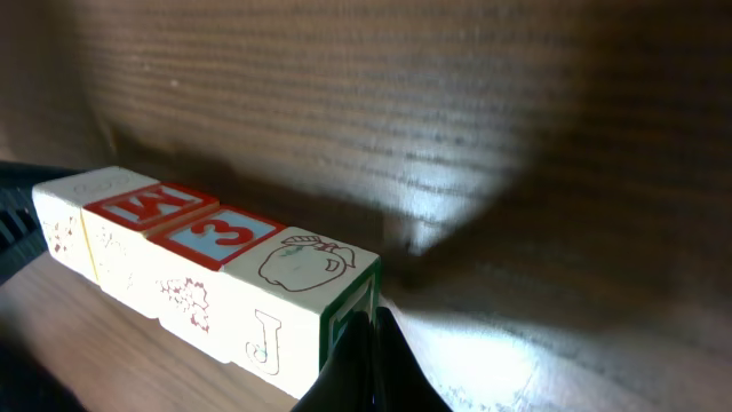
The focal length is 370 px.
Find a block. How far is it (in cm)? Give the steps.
Location: (62, 195)
Opposite edges: (51, 255), (105, 169)
Size in pixels = √((105 - 51)² + (255 - 169)²) = 102 px
Physical size ≈ 3.4 cm
Distance = focal length · physical size / size in pixels = 370 · 3.4 / 102 = 12.3 cm
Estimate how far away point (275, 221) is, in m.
0.115
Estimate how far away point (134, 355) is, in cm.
20.6
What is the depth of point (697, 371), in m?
0.072
